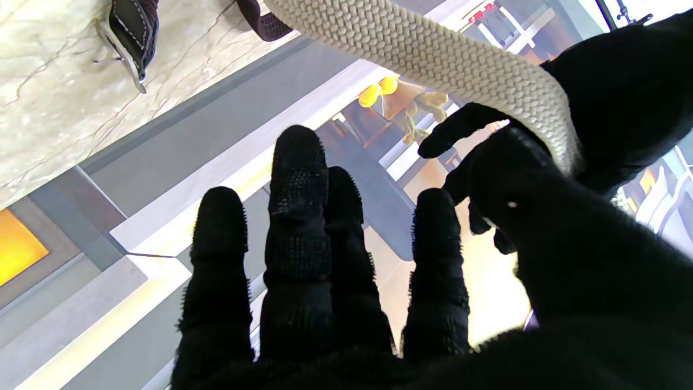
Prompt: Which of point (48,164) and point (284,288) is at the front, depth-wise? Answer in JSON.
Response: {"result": "point (284,288)"}

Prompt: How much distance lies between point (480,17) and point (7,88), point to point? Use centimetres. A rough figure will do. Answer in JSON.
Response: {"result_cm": 82}

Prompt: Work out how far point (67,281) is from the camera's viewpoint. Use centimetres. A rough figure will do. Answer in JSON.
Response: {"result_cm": 31}

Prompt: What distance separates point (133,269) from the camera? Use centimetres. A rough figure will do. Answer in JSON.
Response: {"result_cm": 34}

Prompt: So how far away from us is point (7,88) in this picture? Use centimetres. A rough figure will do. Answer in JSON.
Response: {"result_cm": 19}

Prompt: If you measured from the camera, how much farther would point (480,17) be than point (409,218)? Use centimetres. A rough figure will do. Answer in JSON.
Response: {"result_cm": 22}

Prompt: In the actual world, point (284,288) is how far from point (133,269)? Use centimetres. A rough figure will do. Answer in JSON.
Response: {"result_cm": 35}

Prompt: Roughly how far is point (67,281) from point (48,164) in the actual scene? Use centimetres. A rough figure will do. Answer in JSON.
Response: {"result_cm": 13}

